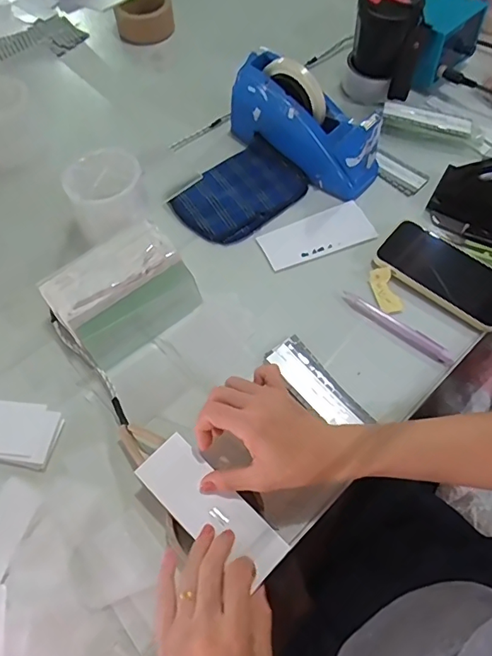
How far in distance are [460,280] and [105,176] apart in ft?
1.44

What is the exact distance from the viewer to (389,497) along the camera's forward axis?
56.1 cm

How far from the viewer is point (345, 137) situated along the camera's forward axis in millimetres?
611

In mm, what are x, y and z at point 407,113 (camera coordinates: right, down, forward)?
(233, -309, 711)

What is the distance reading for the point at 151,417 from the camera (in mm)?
518

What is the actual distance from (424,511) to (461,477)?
0.487ft

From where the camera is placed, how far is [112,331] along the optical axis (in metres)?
0.54

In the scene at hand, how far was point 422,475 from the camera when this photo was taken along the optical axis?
426mm

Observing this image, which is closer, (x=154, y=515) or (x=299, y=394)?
(x=154, y=515)

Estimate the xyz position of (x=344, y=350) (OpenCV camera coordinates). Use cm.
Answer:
(11.1, 2.5, 55.6)

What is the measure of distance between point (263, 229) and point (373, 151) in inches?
6.81

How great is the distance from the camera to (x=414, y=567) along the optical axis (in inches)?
21.07

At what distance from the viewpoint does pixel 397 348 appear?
0.56 m

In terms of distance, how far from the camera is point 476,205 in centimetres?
64.3

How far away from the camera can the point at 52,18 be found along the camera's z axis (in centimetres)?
86.7

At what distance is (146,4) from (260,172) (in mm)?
396

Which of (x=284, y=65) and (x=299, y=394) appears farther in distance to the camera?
(x=284, y=65)

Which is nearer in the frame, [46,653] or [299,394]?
[46,653]

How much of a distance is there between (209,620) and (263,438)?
138mm

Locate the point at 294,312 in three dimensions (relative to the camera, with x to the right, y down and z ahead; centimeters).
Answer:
(5.7, -1.8, 57.9)

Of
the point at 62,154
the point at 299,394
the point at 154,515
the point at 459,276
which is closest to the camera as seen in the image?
the point at 154,515

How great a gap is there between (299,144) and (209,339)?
0.29 m

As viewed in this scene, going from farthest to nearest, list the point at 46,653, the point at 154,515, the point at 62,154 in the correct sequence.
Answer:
the point at 62,154, the point at 154,515, the point at 46,653
